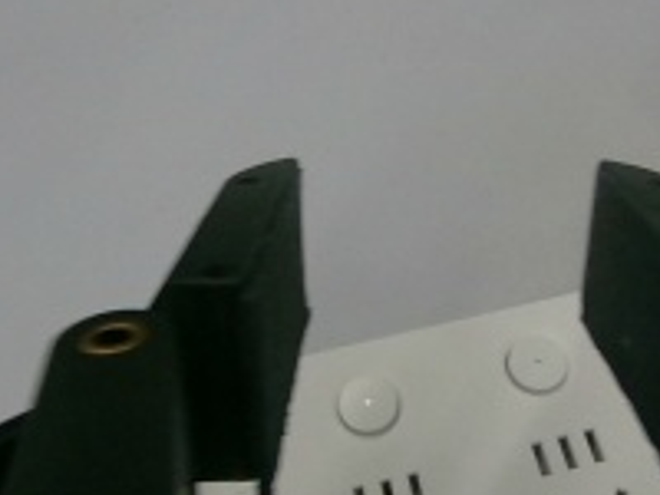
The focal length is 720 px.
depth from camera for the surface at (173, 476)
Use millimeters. Close to 60 mm.
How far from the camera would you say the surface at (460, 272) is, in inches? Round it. Depth: 9 in.
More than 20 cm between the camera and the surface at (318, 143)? Yes.
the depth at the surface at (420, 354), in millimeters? Approximately 179 mm.
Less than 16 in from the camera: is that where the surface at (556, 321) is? Yes.
